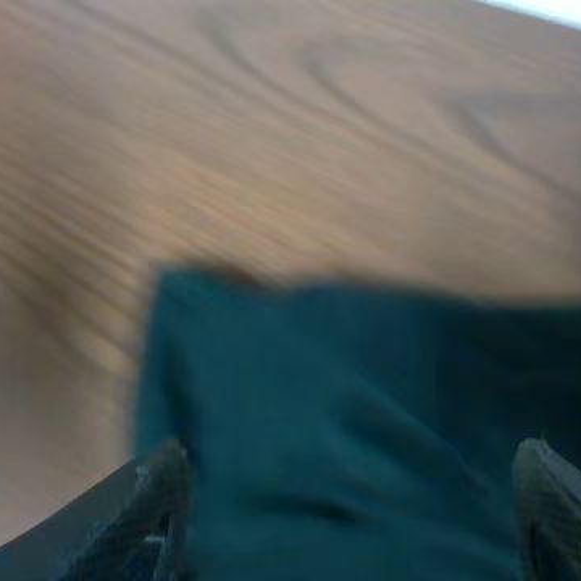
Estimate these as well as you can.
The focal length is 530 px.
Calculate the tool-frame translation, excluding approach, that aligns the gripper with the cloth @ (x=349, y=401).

1 mm left / 93 mm down

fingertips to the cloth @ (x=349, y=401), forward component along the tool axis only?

approx. 149 mm

